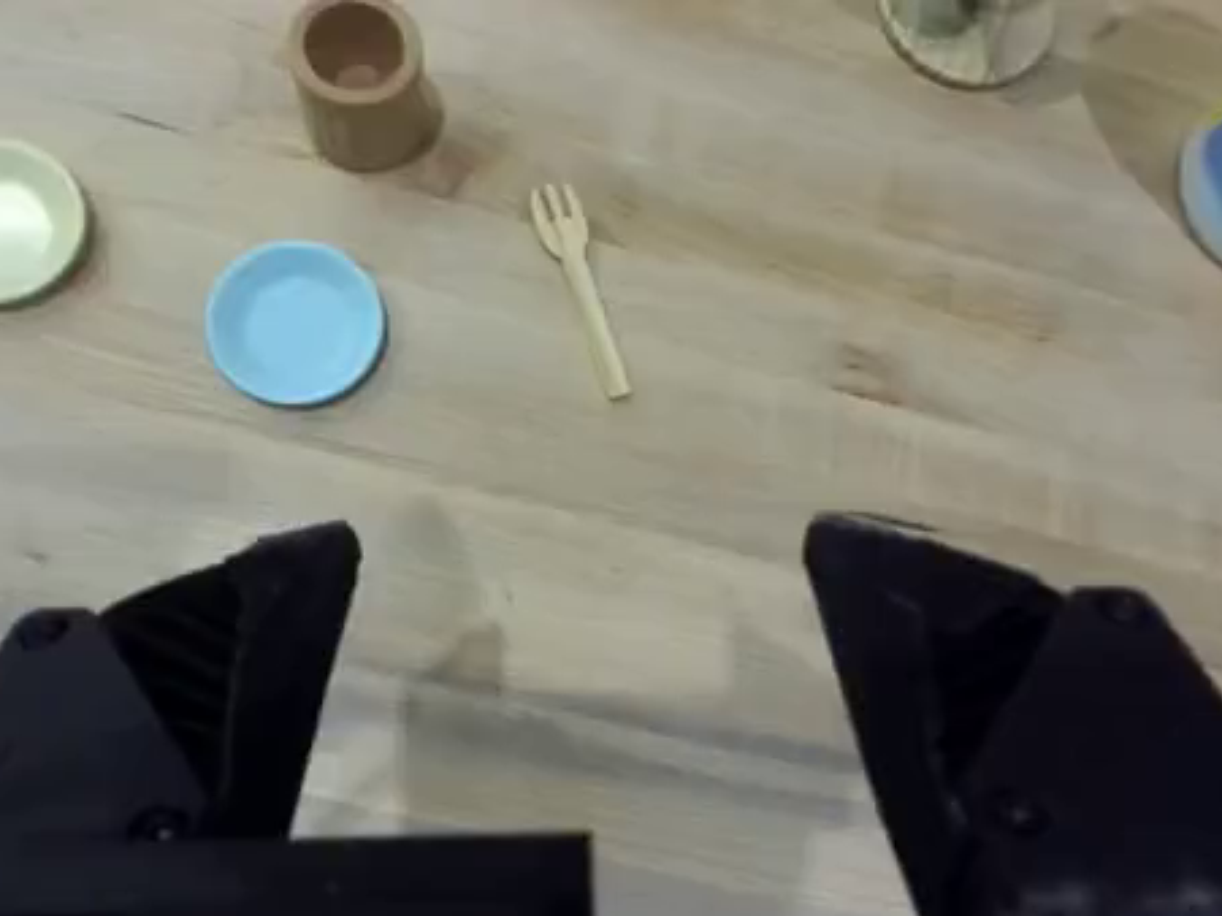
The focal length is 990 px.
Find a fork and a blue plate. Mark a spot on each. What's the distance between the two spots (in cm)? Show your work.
Fork: at (556, 215), depth ~ 48.4 cm
Blue plate: at (293, 310), depth ~ 45.8 cm
Offset across the image ~ 13.1 cm
Depth offset = 48.4 - 45.8 = 2.6 cm
Distance = sqrt(offset across the image**2 + depth offset**2) = sqrt(13.1**2 + 2.6**2) = 13.4 cm
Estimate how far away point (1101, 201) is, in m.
0.535
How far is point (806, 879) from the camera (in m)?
0.438
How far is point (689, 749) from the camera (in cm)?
44.4
